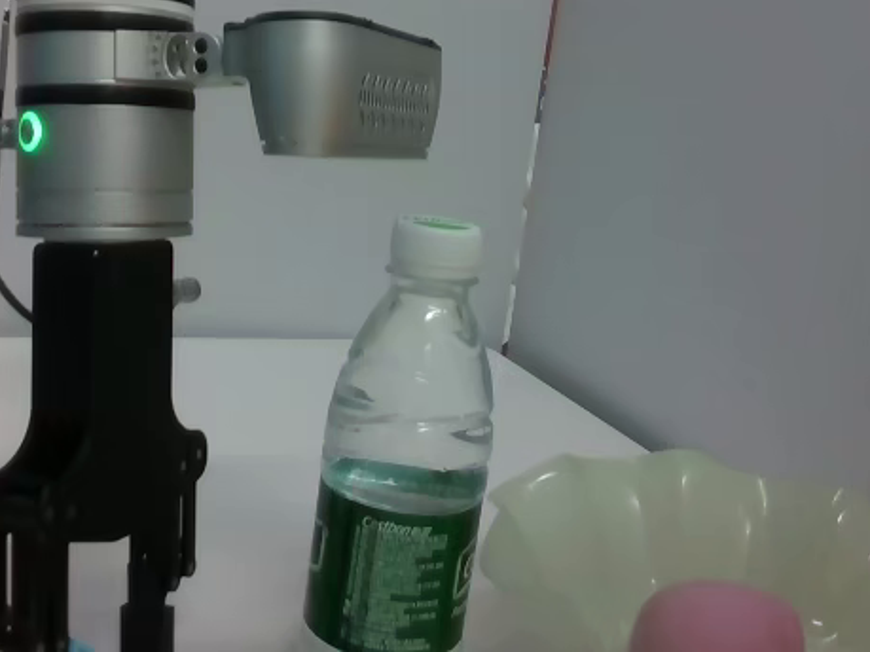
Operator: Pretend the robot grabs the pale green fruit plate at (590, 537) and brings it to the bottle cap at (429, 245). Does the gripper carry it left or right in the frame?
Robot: left
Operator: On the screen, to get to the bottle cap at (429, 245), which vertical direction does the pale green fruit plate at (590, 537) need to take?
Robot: up
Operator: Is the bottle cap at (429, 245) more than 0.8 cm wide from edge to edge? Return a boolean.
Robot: true
